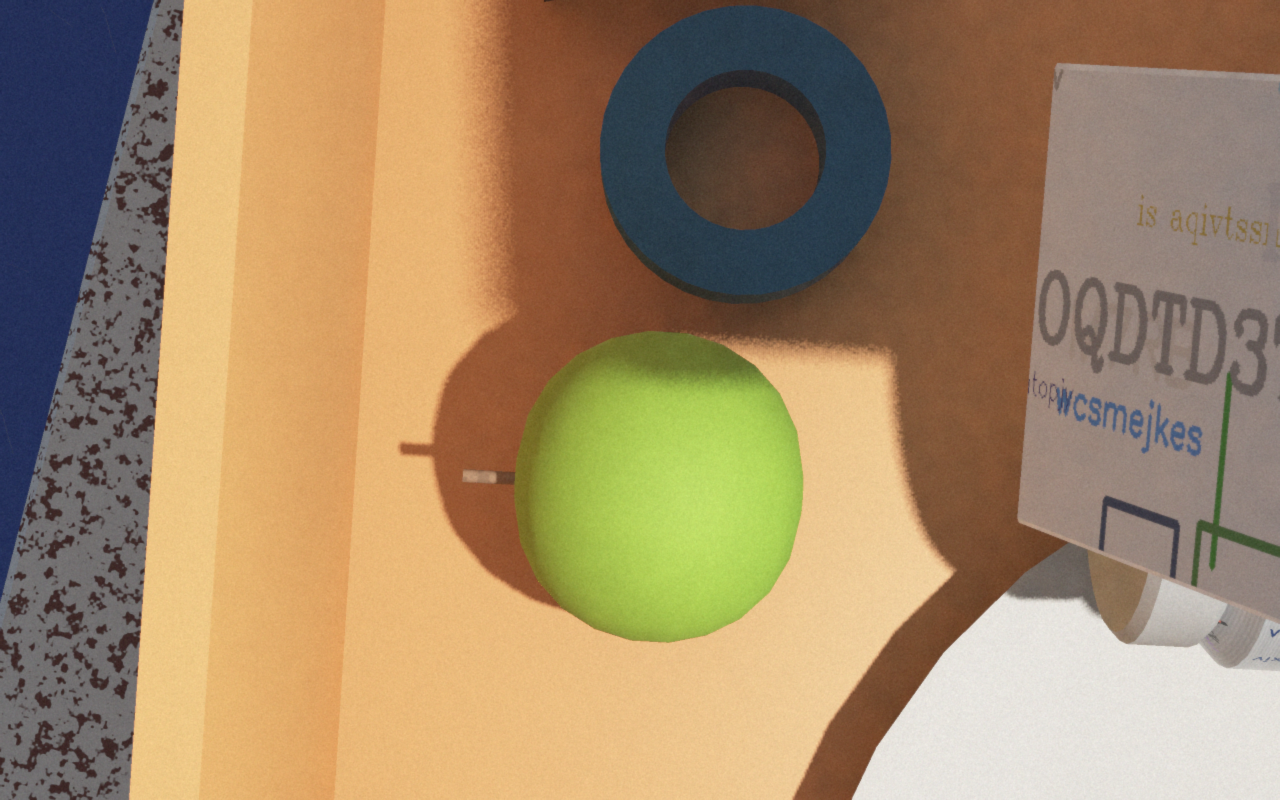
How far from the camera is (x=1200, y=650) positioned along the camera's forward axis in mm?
506

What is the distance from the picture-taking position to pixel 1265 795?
511 mm

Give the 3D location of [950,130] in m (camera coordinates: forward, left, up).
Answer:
(0.522, -0.064, 0.055)

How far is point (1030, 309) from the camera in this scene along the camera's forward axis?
0.520 m

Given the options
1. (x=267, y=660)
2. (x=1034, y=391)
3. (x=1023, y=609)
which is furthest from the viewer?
(x=1023, y=609)

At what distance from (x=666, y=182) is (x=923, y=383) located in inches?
2.68

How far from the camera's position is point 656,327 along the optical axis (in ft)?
1.706

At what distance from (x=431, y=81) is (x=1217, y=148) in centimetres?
24.5

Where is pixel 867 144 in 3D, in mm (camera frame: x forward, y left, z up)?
(503, -45, 51)

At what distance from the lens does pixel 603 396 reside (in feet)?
1.531

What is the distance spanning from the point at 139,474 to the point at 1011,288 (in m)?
0.183

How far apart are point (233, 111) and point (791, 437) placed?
0.516 feet

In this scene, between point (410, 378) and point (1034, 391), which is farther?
point (410, 378)

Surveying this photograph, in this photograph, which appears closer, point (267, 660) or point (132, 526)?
point (267, 660)

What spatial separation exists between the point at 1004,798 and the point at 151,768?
20.9 cm

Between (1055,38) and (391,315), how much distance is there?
0.486 feet

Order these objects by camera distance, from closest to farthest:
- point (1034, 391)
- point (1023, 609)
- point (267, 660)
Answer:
point (1034, 391)
point (267, 660)
point (1023, 609)

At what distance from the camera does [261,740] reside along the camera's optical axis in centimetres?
40.6

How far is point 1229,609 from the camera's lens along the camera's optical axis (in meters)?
0.433

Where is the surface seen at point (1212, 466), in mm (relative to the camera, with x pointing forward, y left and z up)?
(308, -70, -8)

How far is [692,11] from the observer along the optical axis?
1.718 ft

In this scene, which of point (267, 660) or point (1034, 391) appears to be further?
point (267, 660)

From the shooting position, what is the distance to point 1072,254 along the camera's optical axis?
339 mm
